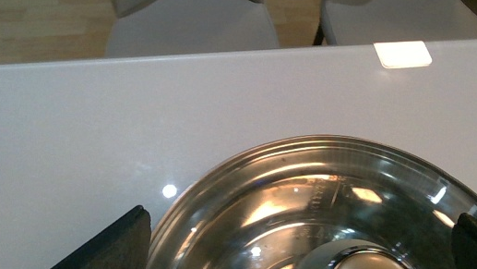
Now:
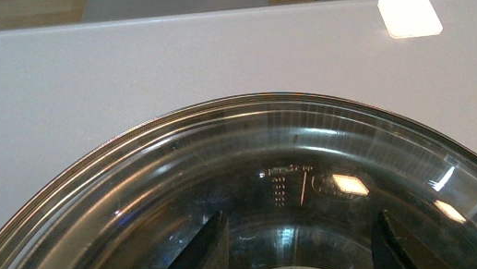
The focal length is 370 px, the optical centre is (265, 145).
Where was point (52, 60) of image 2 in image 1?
[109, 86]
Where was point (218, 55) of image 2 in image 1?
[249, 88]
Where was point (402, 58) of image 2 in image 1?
[400, 95]
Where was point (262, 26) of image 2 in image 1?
[284, 64]
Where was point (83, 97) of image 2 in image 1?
[138, 118]
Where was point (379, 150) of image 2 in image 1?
[390, 164]
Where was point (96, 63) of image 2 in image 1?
[147, 90]
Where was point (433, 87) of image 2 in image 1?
[424, 119]
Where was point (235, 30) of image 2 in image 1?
[262, 67]
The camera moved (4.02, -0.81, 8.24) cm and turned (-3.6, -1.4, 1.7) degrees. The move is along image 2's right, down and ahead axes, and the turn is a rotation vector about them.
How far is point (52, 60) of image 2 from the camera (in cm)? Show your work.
Match in image 1: (109, 86)
Lens distortion: small
With the camera's turn undone = (109, 86) rotated by (3.6, 1.4, -1.7) degrees = (116, 67)
Shift in x = 116 − 52 = 64 px
Pixels from centre = 116 − 265 = -149 px
Depth = (focal length × move right − pixels from centre × move ahead) ÷ shift = (370 × 4.02 − (-149) × 8.24) ÷ 64 = (1487.4 − (-1227.76)) ÷ 64 = 2715.16 ÷ 64 = 42.4 cm
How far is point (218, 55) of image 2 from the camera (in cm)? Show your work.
Match in image 1: (249, 88)
Lens distortion: small
With the camera's turn undone = (249, 88) rotated by (3.6, 1.4, -1.7) degrees = (256, 64)
Shift in x = 256 − 218 = 38 px
Pixels from centre = 256 − 265 = -9 px
Depth = (focal length × move right − pixels from centre × move ahead) ÷ shift = (370 × 4.02 − (-9) × 8.24) ÷ 38 = (1487.4 − (-74.16)) ÷ 38 = 1561.56 ÷ 38 = 41.1 cm
